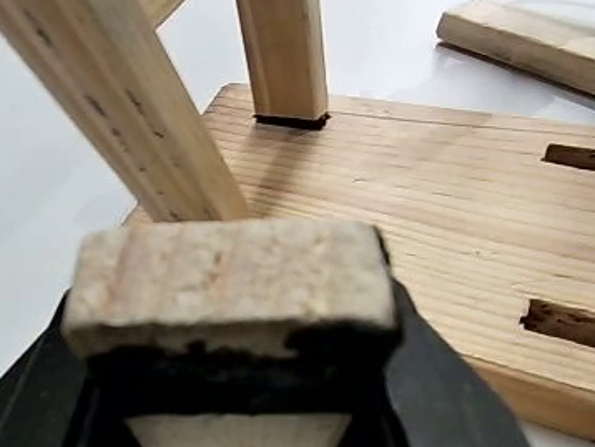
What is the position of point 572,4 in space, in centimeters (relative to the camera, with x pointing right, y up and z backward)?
(17.4, 14.1, -35.6)

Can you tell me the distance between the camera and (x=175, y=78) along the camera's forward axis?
0.141 metres

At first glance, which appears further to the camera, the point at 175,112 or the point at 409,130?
the point at 409,130

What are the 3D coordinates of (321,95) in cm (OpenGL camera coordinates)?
(1.1, 6.4, -25.7)

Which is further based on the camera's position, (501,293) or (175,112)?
(501,293)

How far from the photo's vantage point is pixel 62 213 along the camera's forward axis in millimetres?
259

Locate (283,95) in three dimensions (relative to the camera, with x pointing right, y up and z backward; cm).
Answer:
(-0.7, 6.4, -25.3)

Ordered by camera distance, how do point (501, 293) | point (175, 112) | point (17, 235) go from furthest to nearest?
point (17, 235), point (501, 293), point (175, 112)

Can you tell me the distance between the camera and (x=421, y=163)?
0.239 metres

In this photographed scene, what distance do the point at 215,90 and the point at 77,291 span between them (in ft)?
0.944

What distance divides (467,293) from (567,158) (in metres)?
0.091

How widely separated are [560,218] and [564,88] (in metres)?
0.119

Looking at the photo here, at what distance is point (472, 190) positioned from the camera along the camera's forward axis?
0.743 ft

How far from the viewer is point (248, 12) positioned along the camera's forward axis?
0.228 metres

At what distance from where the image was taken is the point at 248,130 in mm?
263

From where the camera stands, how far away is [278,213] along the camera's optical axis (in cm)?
22.3

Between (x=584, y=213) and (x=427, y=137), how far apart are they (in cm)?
7.1

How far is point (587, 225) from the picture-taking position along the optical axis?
0.211 metres

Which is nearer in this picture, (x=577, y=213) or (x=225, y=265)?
(x=225, y=265)

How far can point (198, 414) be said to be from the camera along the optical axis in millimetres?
66

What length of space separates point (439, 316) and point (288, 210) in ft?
0.248

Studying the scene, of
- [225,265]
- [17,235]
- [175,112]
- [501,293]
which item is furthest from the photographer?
[17,235]

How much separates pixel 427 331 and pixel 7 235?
0.811ft
